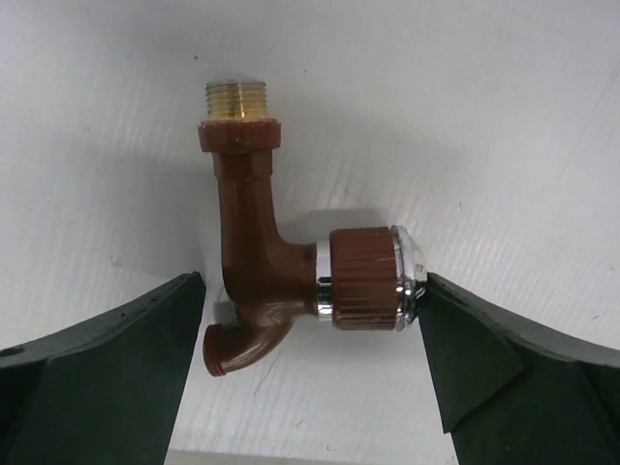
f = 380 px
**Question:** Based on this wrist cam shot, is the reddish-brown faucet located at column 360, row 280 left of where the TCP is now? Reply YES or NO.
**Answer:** NO.

